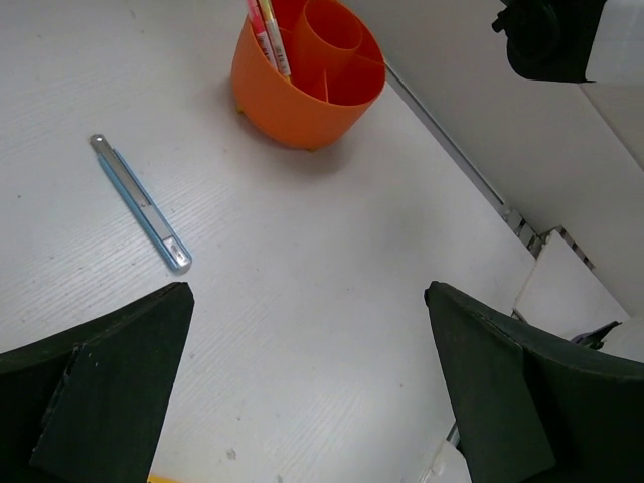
Q: From the viewpoint of this shot, is point x=340, y=317 under 61 cm away?
A: Yes.
Q: From the viewpoint of this shot, is point x=229, y=228 under 70 cm away?
A: Yes.
Q: From the viewpoint of this shot, is point x=179, y=101 under 20 cm away?
A: No.
Q: From the viewpoint of this shot, is point x=14, y=141 under 56 cm away?
A: Yes.
Q: From the viewpoint of this shot, is point x=27, y=332 under 70 cm away?
A: Yes.
Q: From the viewpoint of this shot, is point x=439, y=247 under 87 cm away?
A: Yes.
Q: Point x=562, y=168 — depth?
A: Around 56.4 cm.
Q: Distance, point x=439, y=247 to point x=179, y=101?
A: Around 34.1 cm.
